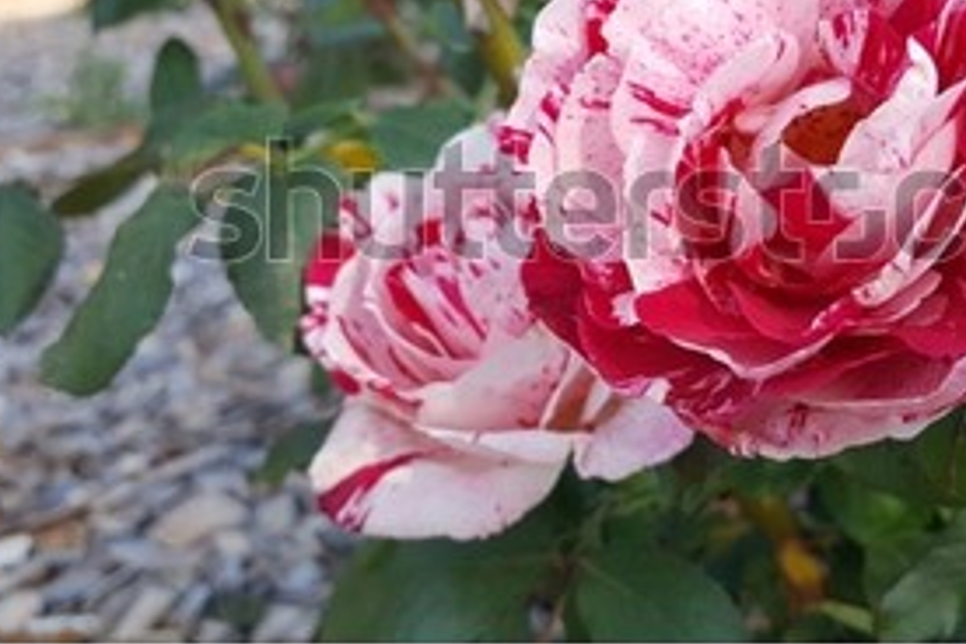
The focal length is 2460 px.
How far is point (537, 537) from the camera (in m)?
0.475
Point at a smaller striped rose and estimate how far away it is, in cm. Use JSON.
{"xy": [453, 365], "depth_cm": 42.8}
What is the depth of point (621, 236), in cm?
34.8
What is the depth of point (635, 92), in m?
0.346
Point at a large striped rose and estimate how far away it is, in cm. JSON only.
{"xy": [813, 148], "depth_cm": 35.7}
